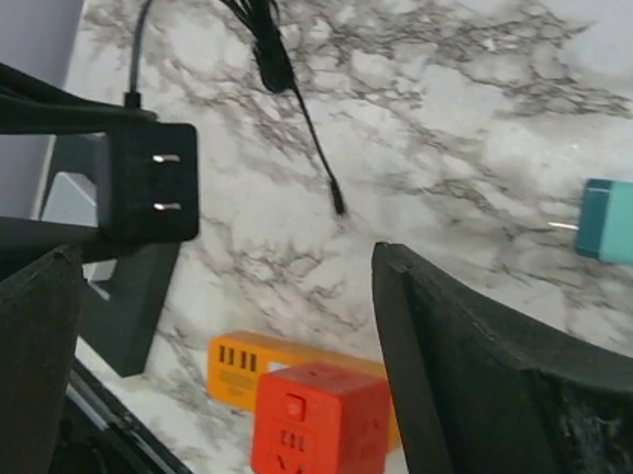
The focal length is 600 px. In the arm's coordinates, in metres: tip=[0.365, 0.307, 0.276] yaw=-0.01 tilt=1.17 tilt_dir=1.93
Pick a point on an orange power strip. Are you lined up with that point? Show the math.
Orange power strip: pixel (241, 356)
Spot straight below the gripper: (536, 264)
Offset right in the picture: about -0.204 m
Offset up in the picture: about -0.062 m
Picture right, in the arm's axes = (cos(yaw), sin(yaw)) = (cos(-0.01), sin(-0.01)) = (1.000, -0.010)
Picture up, in the arm's axes = (-sin(yaw), cos(yaw)) = (0.010, 1.000)
Move = offset right * picture right + offset up * picture up = -0.204 * (1.000, -0.010) + (-0.062) * (0.010, 1.000) = (-0.205, -0.060) m
New position = tip + move = (0.365, 0.307) + (-0.205, -0.060) = (0.160, 0.247) m
Distance to move = sqrt((-0.205)^2 + (-0.060)^2) = 0.214 m
Lined up (within 0.02 m)? 0.214 >= 0.02, so no
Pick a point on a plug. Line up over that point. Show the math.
Plug: pixel (147, 176)
Spot straight below the gripper: (536, 264)
Offset right in the picture: about -0.029 m
Offset up in the picture: about 0.025 m
Picture right, in the arm's axes = (cos(yaw), sin(yaw)) = (cos(-0.01), sin(-0.01)) = (1.000, -0.010)
Picture up, in the arm's axes = (-sin(yaw), cos(yaw)) = (0.010, 1.000)
Move = offset right * picture right + offset up * picture up = -0.029 * (1.000, -0.010) + 0.025 * (0.010, 1.000) = (-0.029, 0.025) m
New position = tip + move = (0.365, 0.307) + (-0.029, 0.025) = (0.336, 0.332) m
Distance to move = sqrt((-0.029)^2 + 0.025^2) = 0.038 m
Lined up before moving (within 0.02 m)? 0.038 >= 0.02, so no
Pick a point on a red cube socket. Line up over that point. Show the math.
Red cube socket: pixel (321, 414)
Spot straight below the gripper: (536, 264)
Offset right in the picture: about -0.093 m
Offset up in the picture: about -0.079 m
Picture right, in the arm's axes = (cos(yaw), sin(yaw)) = (cos(-0.01), sin(-0.01)) = (1.000, -0.010)
Picture up, in the arm's axes = (-sin(yaw), cos(yaw)) = (0.010, 1.000)
Move = offset right * picture right + offset up * picture up = -0.093 * (1.000, -0.010) + (-0.079) * (0.010, 1.000) = (-0.094, -0.078) m
New position = tip + move = (0.365, 0.307) + (-0.094, -0.078) = (0.271, 0.229) m
Distance to move = sqrt((-0.094)^2 + (-0.078)^2) = 0.122 m
Lined up before moving (within 0.02 m)? 0.122 >= 0.02, so no
